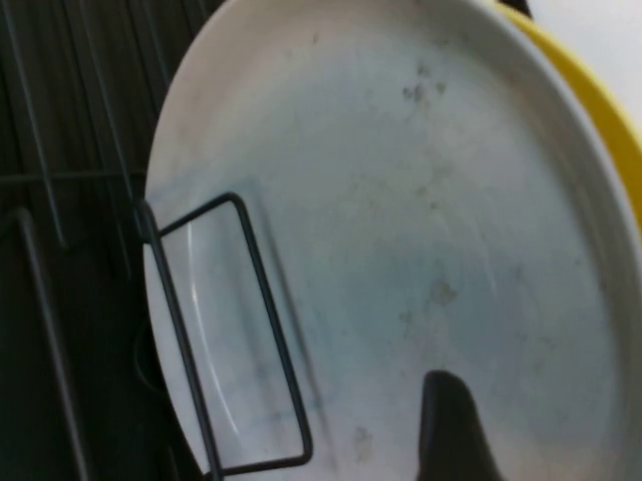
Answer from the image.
Which of these is closer to the viewer: point x=86, y=199 or point x=493, y=277?
point x=493, y=277
Where in the image do you see a plate, and how far from the camera (in metres)?
x=401, y=221, 0.161 metres
Is it point x=415, y=337 or point x=134, y=25 that's closer to the camera?
point x=415, y=337
